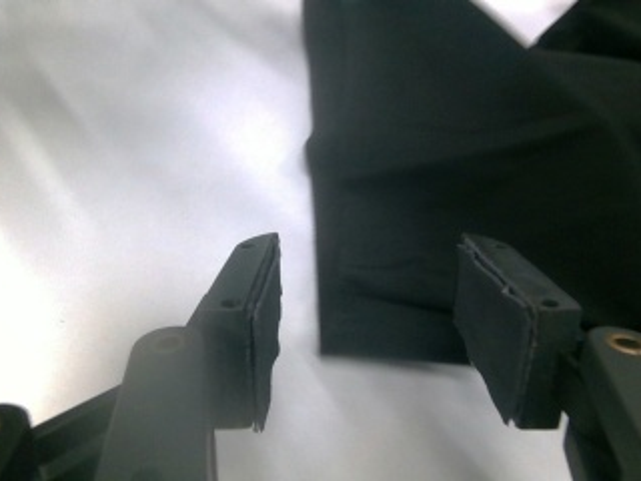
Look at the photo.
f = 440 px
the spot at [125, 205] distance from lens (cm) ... 14.3
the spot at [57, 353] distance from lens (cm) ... 11.9
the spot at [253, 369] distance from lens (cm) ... 7.3
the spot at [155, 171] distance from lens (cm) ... 15.0
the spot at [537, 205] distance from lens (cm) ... 10.6
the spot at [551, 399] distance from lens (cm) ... 6.3
